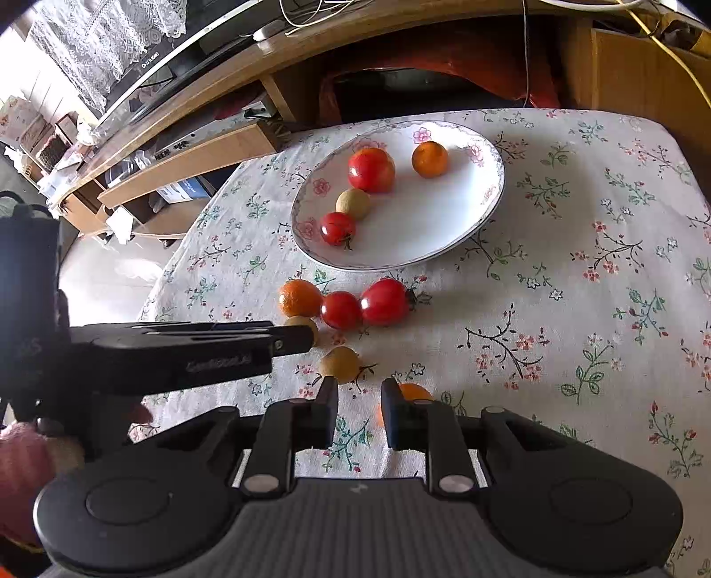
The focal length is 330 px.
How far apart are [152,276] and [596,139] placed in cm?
165.0

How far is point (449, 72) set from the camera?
326mm

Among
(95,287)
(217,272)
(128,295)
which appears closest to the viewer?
(217,272)

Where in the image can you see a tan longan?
[298, 320]

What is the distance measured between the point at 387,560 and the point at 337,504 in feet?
0.050

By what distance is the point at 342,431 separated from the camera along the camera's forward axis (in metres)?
0.208

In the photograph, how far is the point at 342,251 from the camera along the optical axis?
26.3 cm

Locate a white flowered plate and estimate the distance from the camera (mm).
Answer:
(445, 231), 244 mm

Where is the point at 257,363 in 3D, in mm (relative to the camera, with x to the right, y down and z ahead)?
(-52, 28, 162)

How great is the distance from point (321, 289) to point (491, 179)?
164 mm

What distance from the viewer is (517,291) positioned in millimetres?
206

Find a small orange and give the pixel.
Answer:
[413, 394]

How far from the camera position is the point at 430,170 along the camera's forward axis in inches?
10.57

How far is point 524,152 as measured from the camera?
26.0 centimetres

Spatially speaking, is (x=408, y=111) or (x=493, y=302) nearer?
(x=493, y=302)

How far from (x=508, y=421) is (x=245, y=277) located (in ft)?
0.934

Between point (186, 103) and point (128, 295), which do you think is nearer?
point (186, 103)

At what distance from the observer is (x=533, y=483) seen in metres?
0.052

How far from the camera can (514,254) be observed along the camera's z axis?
220 mm

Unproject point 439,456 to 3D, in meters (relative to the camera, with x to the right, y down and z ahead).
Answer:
(0.018, 0.033, 0.068)
